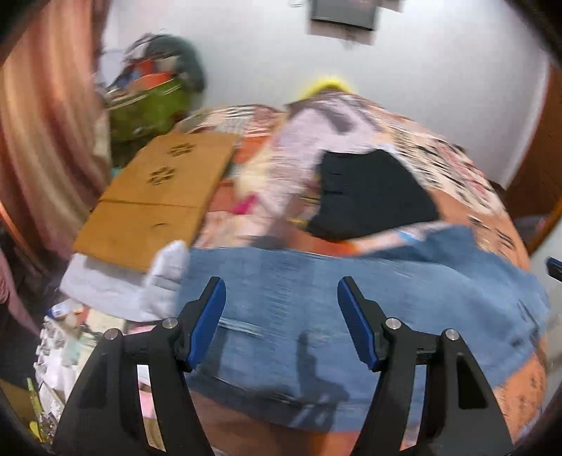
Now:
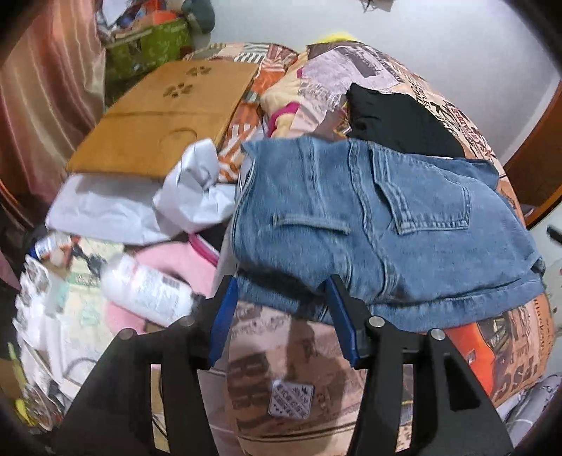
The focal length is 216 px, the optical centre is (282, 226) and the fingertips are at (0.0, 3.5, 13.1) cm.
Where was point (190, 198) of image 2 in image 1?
[164, 296]
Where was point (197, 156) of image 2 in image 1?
[167, 260]
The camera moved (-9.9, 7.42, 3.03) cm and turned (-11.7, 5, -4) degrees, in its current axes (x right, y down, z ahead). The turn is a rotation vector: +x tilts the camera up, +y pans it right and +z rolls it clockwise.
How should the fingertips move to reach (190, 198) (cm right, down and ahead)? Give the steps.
Match in image 1: (164, 296)
Lens distortion: too large to triangulate
Depth by eye ≈ 27.1 cm
Right of the camera ≈ -12.4 cm
Down from the camera ≈ -3.8 cm
Offset = (right, down, depth) - fingertips = (-12.4, -3.8, 27.1) - (0.0, 3.5, 13.1) = (-12.4, -7.3, 14.0) cm
Between the fingers? no
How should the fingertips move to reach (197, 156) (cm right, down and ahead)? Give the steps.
Match in image 1: (167, 260)
Lens distortion: too large to triangulate
Depth by eye ≈ 27.6 cm
Right of the camera ≈ -11.9 cm
Down from the camera ≈ -9.8 cm
Offset = (right, down, depth) - fingertips = (-11.9, -9.8, 27.6) - (0.0, 3.5, 13.1) = (-11.9, -13.3, 14.5) cm
Between the fingers? no
